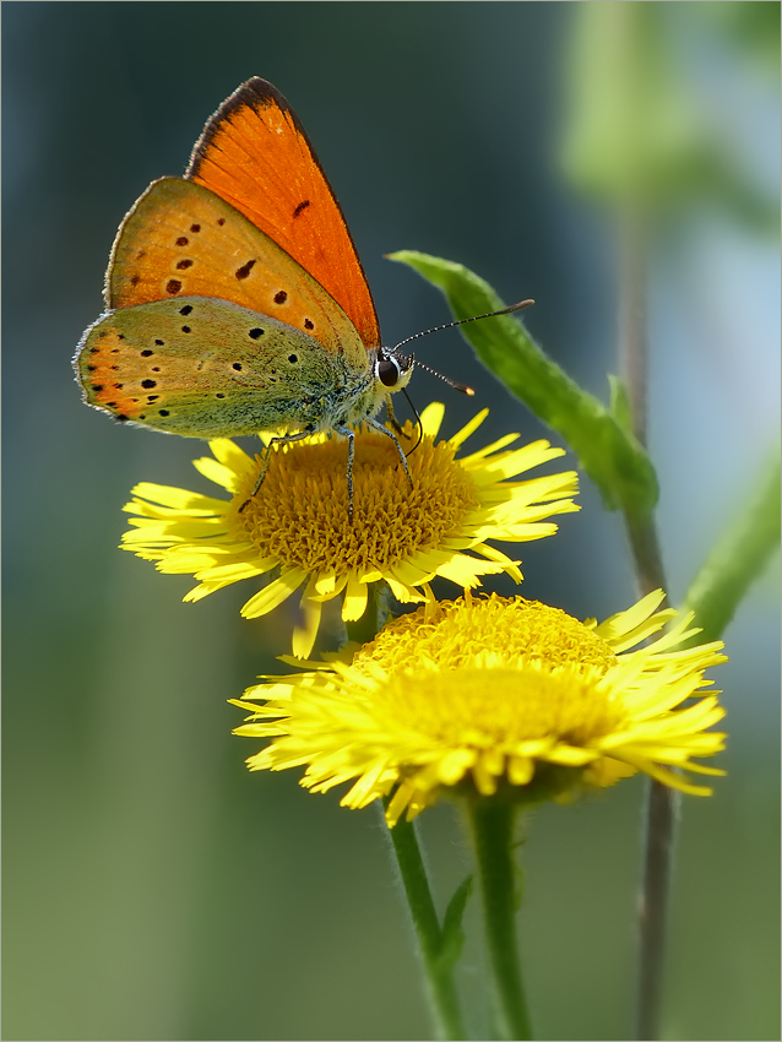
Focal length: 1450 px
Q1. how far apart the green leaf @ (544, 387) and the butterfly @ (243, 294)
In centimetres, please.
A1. 2.4 cm

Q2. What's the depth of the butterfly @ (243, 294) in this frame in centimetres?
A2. 10.2 cm

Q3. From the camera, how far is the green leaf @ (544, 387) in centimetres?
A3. 9.1 cm

